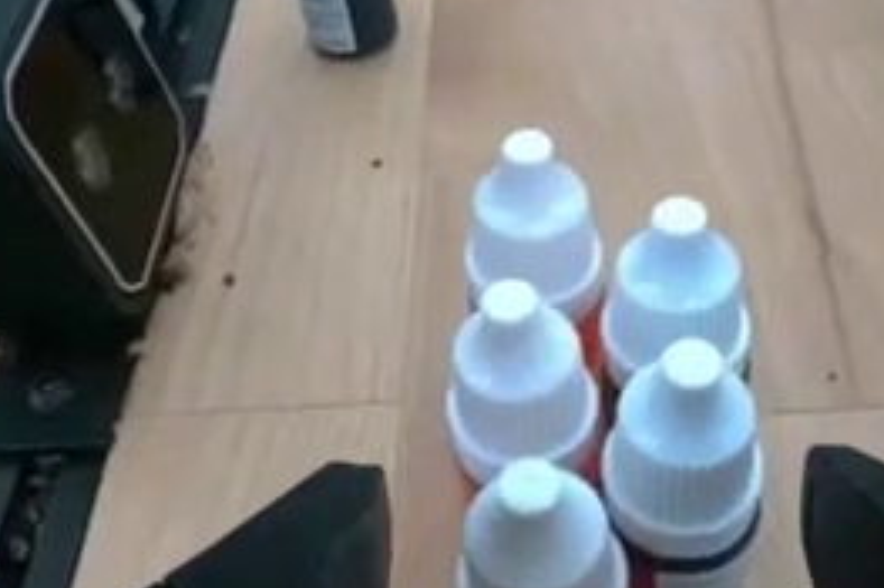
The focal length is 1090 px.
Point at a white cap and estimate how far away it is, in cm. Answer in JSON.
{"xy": [539, 579], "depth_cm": 10.5}
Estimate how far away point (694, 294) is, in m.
0.12
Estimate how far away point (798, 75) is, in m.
0.21
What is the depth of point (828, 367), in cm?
16.3
